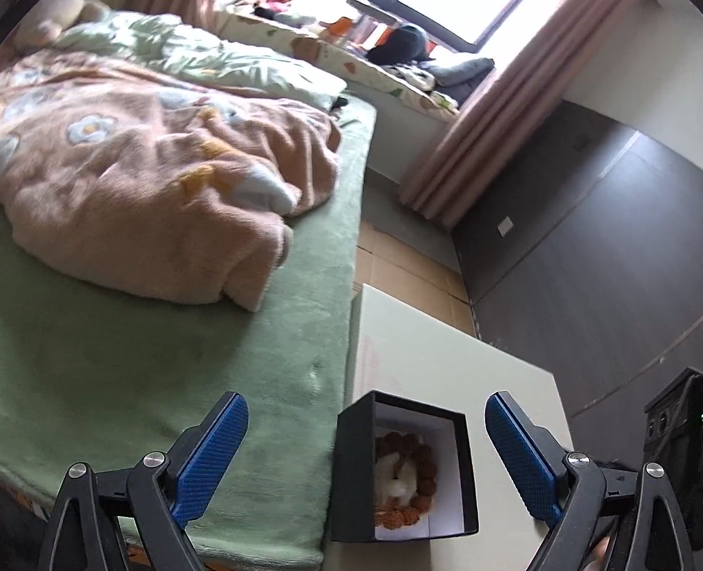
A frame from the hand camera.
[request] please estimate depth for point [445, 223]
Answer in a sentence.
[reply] Its depth is about 71.8 inches.
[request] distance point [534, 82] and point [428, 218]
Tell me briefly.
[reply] Around 40.9 inches.
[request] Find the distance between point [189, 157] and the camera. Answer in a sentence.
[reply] I'd estimate 9.6 inches.
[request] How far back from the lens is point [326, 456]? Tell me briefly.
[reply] Roughly 8.9 inches.
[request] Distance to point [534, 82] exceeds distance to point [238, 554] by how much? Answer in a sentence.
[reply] Point [534, 82] is 39.1 inches farther back.
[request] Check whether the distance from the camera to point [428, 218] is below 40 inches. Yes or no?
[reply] no
